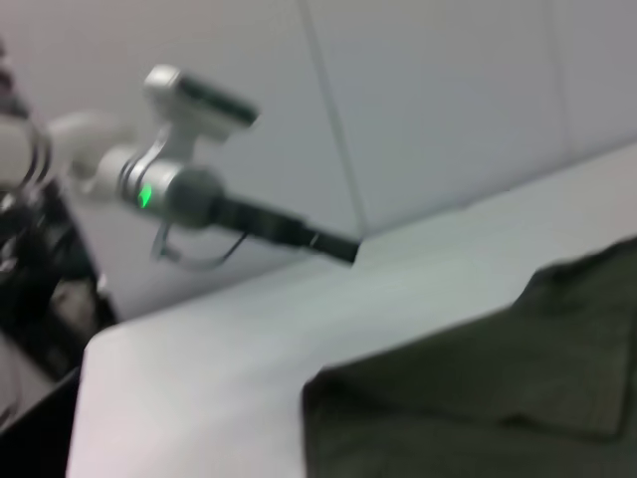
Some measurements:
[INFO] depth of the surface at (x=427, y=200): 0.98 metres
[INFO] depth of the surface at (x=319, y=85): 0.87 metres
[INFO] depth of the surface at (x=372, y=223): 0.96 metres
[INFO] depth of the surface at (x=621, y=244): 0.67 metres
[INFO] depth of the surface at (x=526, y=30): 0.94 metres
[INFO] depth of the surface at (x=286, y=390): 0.57 metres
